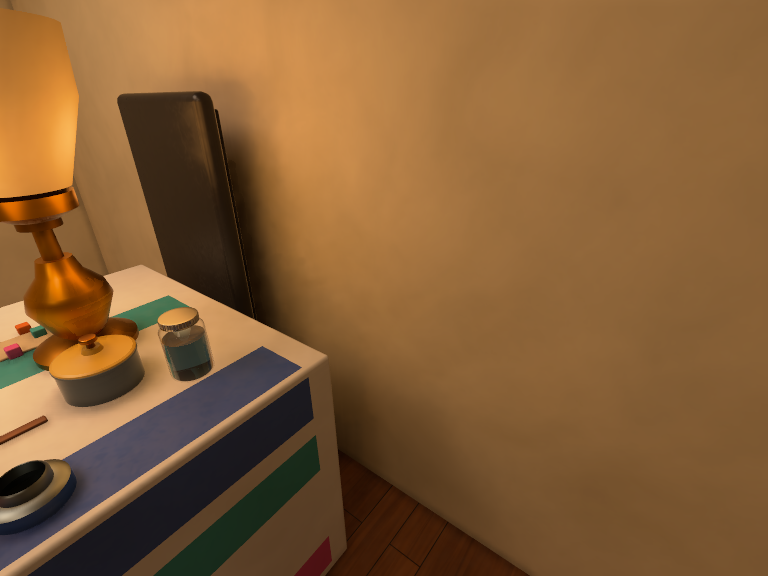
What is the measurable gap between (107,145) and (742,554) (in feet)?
9.704

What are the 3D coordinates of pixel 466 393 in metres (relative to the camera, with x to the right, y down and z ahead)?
(0.252, 0.322, 1.192)

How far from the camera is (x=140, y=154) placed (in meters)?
1.469

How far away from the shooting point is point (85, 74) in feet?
6.480

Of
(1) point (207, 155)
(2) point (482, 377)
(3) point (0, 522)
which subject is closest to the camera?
(3) point (0, 522)

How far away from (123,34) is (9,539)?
1.837 m

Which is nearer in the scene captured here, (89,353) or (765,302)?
(765,302)

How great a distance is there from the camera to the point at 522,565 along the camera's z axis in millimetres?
1323

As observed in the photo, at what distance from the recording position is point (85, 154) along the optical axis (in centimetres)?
237.0

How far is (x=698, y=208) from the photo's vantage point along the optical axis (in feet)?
2.277

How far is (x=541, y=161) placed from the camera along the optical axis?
2.700 feet

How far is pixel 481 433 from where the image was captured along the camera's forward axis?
3.987 feet

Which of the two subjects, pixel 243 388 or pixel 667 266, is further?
pixel 243 388

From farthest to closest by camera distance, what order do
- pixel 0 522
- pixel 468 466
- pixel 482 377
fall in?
pixel 468 466 > pixel 482 377 > pixel 0 522

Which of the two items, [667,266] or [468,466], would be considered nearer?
[667,266]

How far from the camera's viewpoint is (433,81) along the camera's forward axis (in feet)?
2.956

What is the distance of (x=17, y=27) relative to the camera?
0.718 metres

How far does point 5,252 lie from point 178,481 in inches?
106.18

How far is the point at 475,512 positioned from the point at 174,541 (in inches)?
38.87

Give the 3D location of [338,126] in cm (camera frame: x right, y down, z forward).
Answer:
(-13.0, -46.1, 111.7)

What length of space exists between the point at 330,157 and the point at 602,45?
73.3cm

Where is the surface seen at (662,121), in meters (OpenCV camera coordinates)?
(0.485, -0.290, 0.680)

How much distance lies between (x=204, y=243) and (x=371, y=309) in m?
0.661
